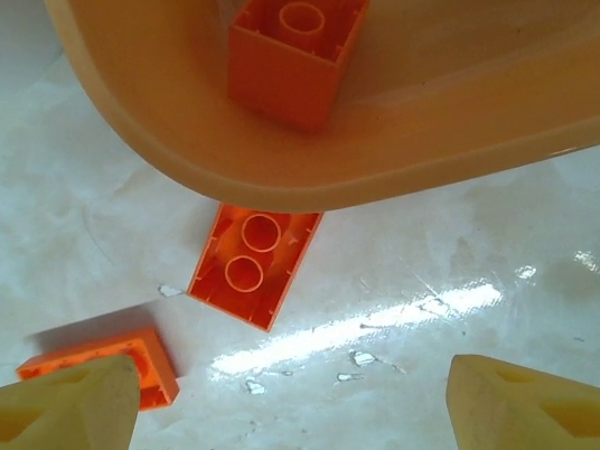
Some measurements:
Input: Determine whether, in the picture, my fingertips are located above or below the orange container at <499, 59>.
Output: below
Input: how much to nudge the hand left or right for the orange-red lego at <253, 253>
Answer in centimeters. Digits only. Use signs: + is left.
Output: +1.3
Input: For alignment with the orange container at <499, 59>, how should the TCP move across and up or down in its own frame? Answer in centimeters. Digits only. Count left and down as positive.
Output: -6.4, -5.6
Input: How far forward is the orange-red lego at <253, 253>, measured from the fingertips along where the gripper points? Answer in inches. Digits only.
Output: 2.3
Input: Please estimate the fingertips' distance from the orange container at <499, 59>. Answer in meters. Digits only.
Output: 0.111
